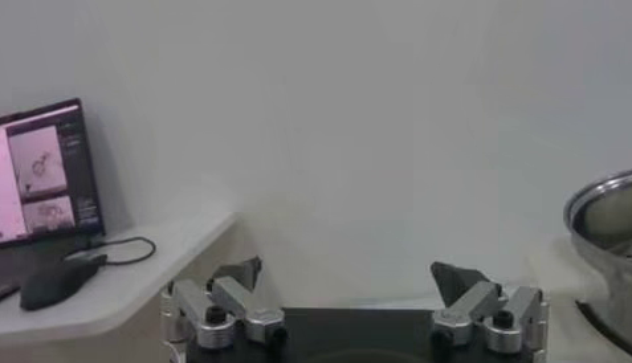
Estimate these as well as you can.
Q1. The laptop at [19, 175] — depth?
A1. The camera is 84.0 centimetres from the laptop at [19, 175].

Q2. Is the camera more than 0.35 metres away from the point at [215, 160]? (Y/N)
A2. Y.

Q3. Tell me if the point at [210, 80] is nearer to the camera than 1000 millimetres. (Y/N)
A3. Y.

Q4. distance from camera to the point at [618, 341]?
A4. It's 31.8 centimetres away.

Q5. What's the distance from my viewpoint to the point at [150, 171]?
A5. It's 81.9 centimetres away.

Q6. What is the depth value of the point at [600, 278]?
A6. It's 32.1 centimetres away.

